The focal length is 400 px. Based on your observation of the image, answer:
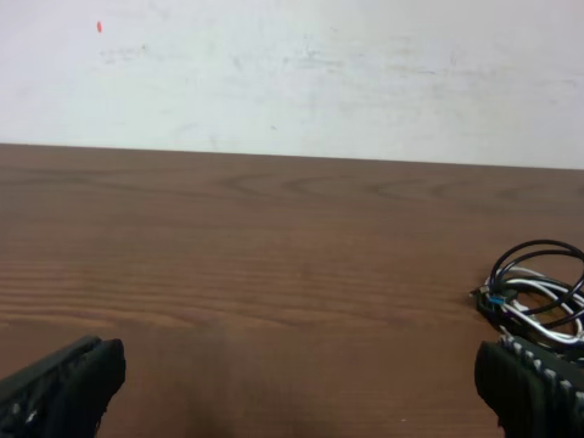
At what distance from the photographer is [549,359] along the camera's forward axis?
75 mm

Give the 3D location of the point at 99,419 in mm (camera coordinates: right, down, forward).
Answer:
(-42, 44, 87)

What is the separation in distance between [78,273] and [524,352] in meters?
0.37

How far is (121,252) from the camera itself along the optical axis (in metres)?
0.39

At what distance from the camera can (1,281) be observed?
0.34 metres

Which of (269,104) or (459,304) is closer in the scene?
(459,304)

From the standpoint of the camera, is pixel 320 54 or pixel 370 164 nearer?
pixel 320 54

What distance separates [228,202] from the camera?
0.49 m

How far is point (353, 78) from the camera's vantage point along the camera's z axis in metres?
0.57

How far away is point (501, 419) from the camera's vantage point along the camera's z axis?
0.276 feet

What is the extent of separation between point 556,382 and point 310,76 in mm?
550

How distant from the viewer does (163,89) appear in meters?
0.56

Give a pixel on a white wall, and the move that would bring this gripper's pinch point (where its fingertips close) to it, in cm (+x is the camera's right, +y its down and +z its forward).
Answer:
(301, 73), offset (1.2, -24.1, 46.9)

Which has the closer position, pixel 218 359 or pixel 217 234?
pixel 218 359

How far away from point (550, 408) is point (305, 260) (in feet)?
1.09

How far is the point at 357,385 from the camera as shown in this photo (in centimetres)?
28.0

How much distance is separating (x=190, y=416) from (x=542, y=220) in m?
0.48

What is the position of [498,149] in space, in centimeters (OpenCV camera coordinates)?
(34.0, -11.5, 63.9)
